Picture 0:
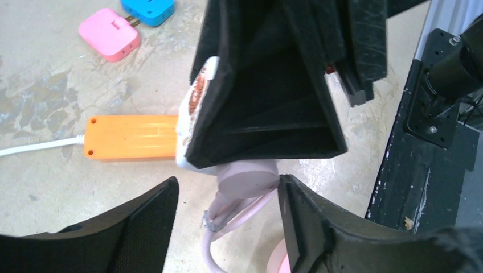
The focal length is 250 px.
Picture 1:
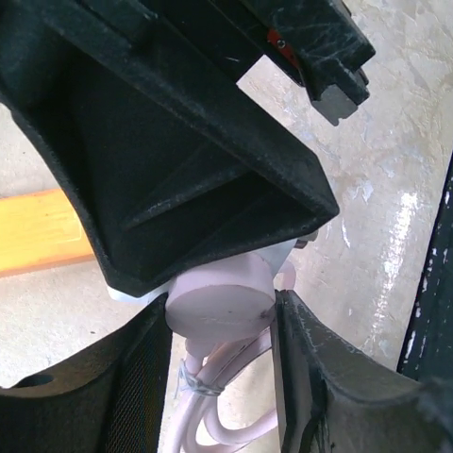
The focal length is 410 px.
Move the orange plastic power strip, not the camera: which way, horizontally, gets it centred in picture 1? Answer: Right.
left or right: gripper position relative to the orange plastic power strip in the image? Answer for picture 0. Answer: Right.
